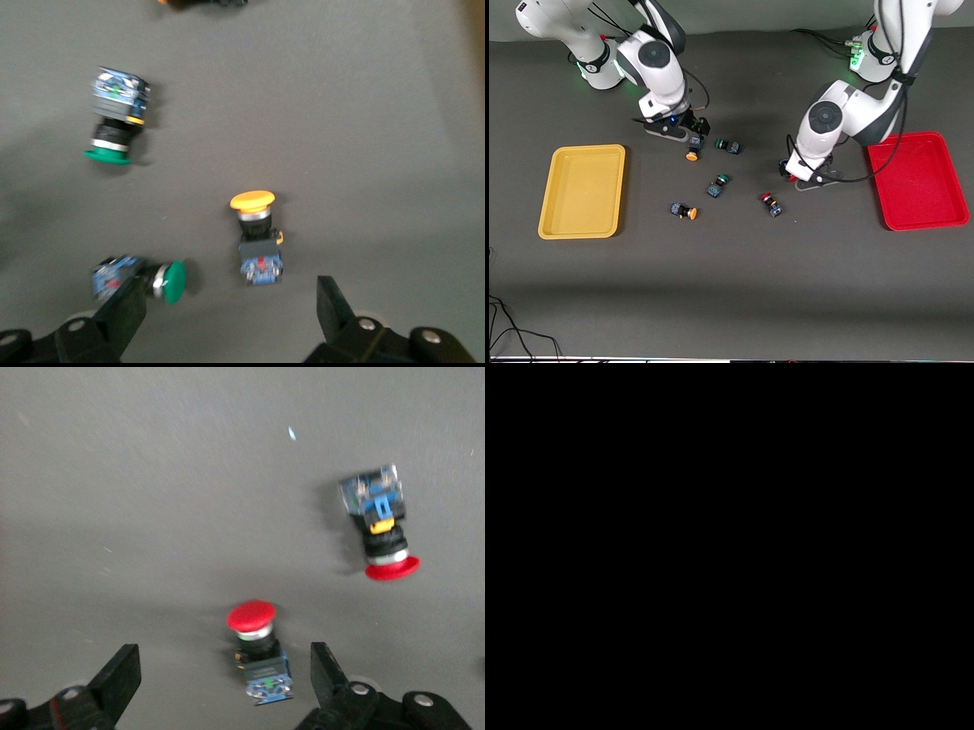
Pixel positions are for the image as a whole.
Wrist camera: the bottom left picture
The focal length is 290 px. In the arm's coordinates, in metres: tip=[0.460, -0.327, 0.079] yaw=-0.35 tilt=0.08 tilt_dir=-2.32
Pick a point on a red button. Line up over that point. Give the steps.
Red button: pixel (258, 648)
Where the gripper would land: (234, 615)
Offset right in the image ≈ 0.018 m
Offset up in the image ≈ -0.025 m
Image right, in the arm's axes = (cos(yaw), sin(yaw)) = (cos(-0.35), sin(-0.35)) = (0.939, -0.343)
Image up, in the arm's axes = (-sin(yaw), cos(yaw)) = (0.343, 0.939)
Move = offset right * image right + offset up * image up = 0.018 * (0.939, -0.343) + (-0.025) * (0.343, 0.939) = (0.008, -0.030) m
Target = tip + move = (0.460, -0.327) + (0.008, -0.030) = (0.468, -0.357) m
Distance to move = sqrt(0.008^2 + (-0.030)^2) = 0.031 m
Lined up to begin with (within 0.02 m)? 0.031 >= 0.02, so no
